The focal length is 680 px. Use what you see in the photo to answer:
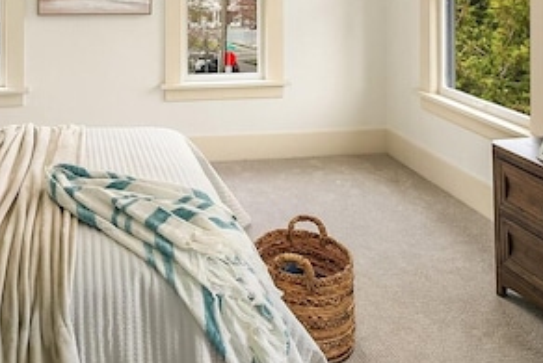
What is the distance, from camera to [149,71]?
509 cm

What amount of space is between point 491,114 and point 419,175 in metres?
0.86

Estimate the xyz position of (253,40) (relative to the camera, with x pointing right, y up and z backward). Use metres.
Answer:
(-0.15, 1.12, -5.41)

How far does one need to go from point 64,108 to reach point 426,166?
2.66 meters

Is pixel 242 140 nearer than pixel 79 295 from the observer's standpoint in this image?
No

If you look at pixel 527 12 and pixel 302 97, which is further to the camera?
pixel 302 97

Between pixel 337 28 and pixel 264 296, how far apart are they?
13.1 ft

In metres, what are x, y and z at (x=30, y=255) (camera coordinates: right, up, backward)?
(-0.61, -0.19, -1.66)

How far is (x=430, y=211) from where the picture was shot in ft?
14.4

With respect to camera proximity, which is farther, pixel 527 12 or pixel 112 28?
pixel 112 28

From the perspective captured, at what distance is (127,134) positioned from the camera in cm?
302

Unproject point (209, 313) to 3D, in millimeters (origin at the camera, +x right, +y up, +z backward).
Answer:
(-154, -318, -1664)

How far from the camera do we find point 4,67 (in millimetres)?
4798

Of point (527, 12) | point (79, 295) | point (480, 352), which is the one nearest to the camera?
point (79, 295)

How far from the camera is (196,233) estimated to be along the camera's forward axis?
181cm

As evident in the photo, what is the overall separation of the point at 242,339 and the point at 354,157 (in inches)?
160

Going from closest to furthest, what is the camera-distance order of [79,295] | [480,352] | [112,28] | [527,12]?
[79,295], [480,352], [527,12], [112,28]

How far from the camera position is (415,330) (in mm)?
2892

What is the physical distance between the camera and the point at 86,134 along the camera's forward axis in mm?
2965

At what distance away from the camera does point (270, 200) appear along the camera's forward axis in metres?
4.44

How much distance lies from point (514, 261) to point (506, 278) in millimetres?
93

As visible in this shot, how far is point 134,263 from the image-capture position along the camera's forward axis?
171 centimetres

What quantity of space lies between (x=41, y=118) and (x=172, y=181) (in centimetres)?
292
